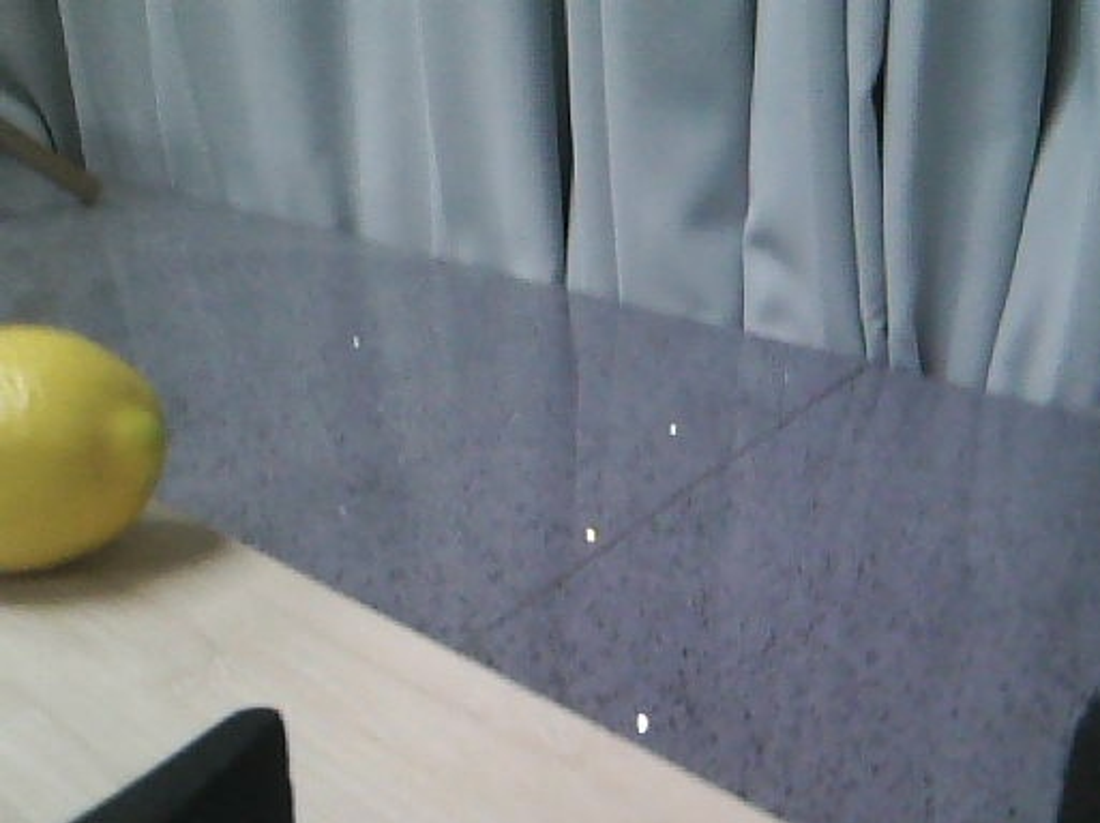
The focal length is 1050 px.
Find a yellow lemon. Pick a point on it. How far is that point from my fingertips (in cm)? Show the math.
Where the fingertips would meet: at (700, 776), depth ≈ 11.7 cm
Yellow lemon: at (82, 429), depth ≈ 27.8 cm
Ahead = object depth - fingertip depth = 27.8 - 11.7 = 16.1 cm
Right of the fingertips ≈ -16.1 cm
Down from the fingertips ≈ -4.8 cm
Distance = √(ahead² + right² + down²) = √(16.1² + (-16.1)² + (-4.8)²) = 23.3 cm
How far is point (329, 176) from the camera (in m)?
0.729
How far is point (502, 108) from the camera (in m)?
0.616
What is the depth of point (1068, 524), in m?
0.399
